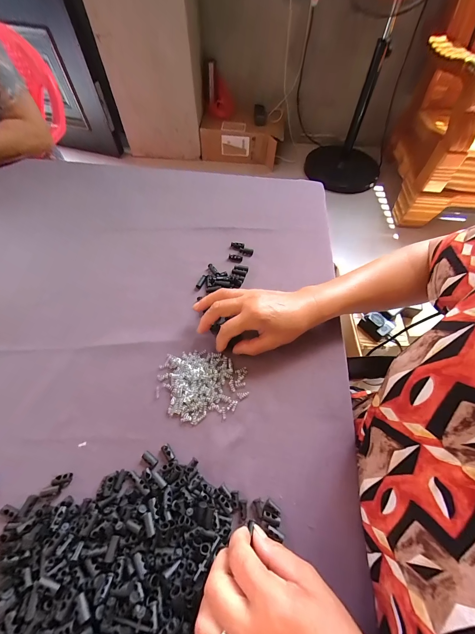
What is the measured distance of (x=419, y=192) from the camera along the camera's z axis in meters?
1.148

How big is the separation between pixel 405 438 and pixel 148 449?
263 millimetres

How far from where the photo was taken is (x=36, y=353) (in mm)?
356

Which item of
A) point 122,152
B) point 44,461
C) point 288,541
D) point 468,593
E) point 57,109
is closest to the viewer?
point 468,593

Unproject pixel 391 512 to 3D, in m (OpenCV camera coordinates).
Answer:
(0.135, 0.171, 0.225)

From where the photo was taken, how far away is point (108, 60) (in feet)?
4.200

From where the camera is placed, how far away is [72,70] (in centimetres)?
135.3

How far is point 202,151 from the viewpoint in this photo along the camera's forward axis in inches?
64.64

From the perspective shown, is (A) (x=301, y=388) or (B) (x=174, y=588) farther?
(A) (x=301, y=388)

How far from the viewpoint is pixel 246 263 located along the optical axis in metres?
0.445

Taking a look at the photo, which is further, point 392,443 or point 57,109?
point 57,109

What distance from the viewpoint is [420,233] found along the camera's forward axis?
136.4cm

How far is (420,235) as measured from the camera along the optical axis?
1376 millimetres

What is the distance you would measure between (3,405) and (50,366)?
0.065 metres

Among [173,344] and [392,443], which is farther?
[173,344]

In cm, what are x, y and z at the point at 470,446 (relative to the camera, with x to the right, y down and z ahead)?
(16.6, 9.2, 18.3)

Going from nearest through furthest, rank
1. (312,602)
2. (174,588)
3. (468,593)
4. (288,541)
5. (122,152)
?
(468,593) < (312,602) < (174,588) < (288,541) < (122,152)

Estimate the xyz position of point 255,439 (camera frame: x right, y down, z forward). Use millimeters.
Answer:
(21, 143, 300)

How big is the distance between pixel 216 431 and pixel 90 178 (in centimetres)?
55.0

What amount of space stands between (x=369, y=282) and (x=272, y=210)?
1.407 ft

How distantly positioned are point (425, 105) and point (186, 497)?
203.9 cm

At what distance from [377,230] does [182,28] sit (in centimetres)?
133.1

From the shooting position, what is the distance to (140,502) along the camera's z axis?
259 millimetres
